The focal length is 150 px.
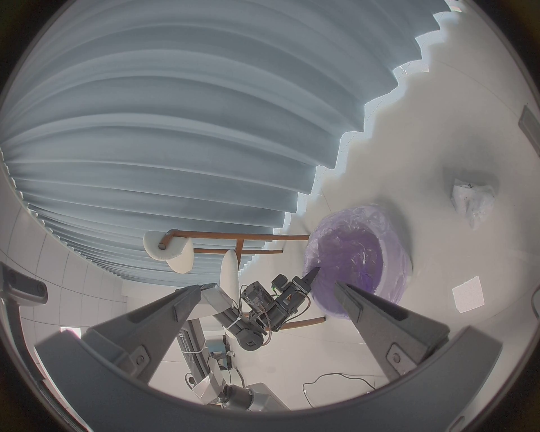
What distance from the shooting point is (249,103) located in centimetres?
42.0

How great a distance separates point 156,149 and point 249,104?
1.319 feet

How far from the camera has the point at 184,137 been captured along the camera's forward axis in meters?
0.486

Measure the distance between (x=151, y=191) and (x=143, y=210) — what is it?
8.02 inches

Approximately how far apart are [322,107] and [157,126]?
626 mm

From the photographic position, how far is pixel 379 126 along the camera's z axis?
41.3cm

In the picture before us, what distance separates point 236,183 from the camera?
2.403 feet

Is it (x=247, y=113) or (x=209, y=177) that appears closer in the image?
(x=247, y=113)

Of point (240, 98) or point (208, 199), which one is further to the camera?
point (208, 199)

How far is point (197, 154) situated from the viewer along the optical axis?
524 millimetres

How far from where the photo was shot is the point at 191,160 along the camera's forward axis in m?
0.523

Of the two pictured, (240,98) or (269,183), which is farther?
(269,183)

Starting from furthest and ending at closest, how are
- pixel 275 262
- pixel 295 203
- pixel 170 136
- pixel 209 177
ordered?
pixel 275 262, pixel 295 203, pixel 209 177, pixel 170 136

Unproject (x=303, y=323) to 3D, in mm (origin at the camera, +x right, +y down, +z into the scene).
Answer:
(151, 466, 541)

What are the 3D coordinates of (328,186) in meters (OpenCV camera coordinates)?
(0.290, -0.147, 0.675)

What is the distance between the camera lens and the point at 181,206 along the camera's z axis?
76.0 centimetres

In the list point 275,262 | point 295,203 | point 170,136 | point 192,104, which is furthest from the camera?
point 275,262

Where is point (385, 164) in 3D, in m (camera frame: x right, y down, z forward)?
(0.404, -0.182, 0.407)

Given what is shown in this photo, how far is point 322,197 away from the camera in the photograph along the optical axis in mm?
712

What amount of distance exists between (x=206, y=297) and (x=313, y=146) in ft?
2.034

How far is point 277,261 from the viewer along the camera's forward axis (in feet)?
3.512

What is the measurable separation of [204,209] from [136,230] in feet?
2.054

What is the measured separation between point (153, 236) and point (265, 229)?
28.12 inches
